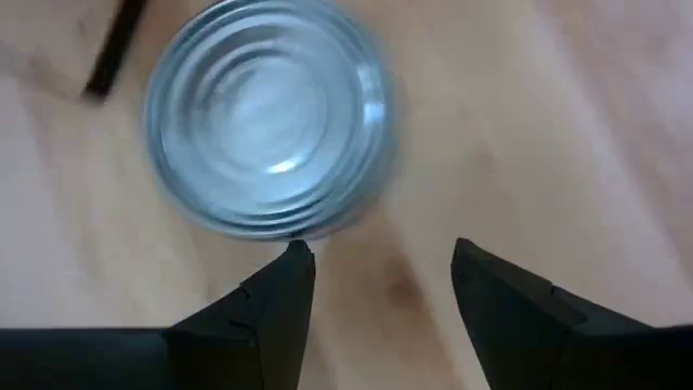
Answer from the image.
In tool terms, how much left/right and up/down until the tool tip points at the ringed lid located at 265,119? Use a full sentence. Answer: For a straight-on approach to the ringed lid located at 265,119, shift the end effector 42 mm to the left and 38 mm up.
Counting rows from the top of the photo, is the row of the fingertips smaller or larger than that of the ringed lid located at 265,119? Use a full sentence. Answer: The row number is larger for the fingertips.
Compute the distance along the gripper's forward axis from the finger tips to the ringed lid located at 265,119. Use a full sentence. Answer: Moving straight along its axis, the tool tip reaches the level of the ringed lid located at 265,119 after 40 mm.
